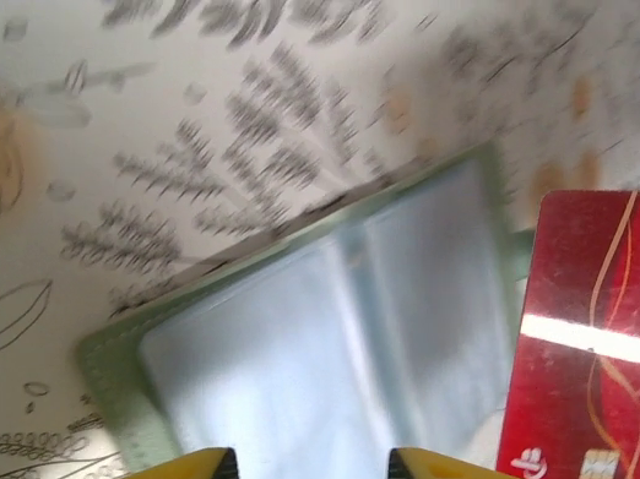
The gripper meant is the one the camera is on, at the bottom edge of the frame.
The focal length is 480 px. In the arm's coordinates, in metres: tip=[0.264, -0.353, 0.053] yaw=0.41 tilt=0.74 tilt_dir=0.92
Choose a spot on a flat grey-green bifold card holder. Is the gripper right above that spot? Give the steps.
Flat grey-green bifold card holder: pixel (313, 331)
Spot straight below the gripper: (223, 417)
Offset right in the image ≈ 0.028 m
Offset up in the image ≈ 0.019 m
Image right, in the arm's axes = (cos(yaw), sin(yaw)) = (cos(0.41), sin(0.41)) = (0.917, 0.399)
Image up, in the arm's axes = (-sin(yaw), cos(yaw)) = (-0.399, 0.917)
Move = offset right · image right + offset up · image up = 0.028 · (0.917, 0.399) + 0.019 · (-0.399, 0.917) = (0.018, 0.029) m
New position = tip + move = (0.264, -0.353) + (0.018, 0.029) = (0.282, -0.324) m
Distance to move = √(0.018² + 0.029²) = 0.034 m
Lined up (within 0.02 m)? 0.034 ≥ 0.02, so no
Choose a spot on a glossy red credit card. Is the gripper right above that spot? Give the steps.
Glossy red credit card: pixel (607, 343)
Spot straight below the gripper: (223, 417)
Offset right in the image ≈ 0.073 m
Offset up in the image ≈ 0.018 m
Image right, in the arm's axes = (cos(yaw), sin(yaw)) = (cos(0.41), sin(0.41)) = (0.917, 0.399)
Image up, in the arm's axes = (-sin(yaw), cos(yaw)) = (-0.399, 0.917)
Move = offset right · image right + offset up · image up = 0.073 · (0.917, 0.399) + 0.018 · (-0.399, 0.917) = (0.060, 0.046) m
New position = tip + move = (0.264, -0.353) + (0.060, 0.046) = (0.324, -0.307) m
Distance to move = √(0.060² + 0.046²) = 0.076 m
Lined up (within 0.02 m)? 0.076 ≥ 0.02, so no
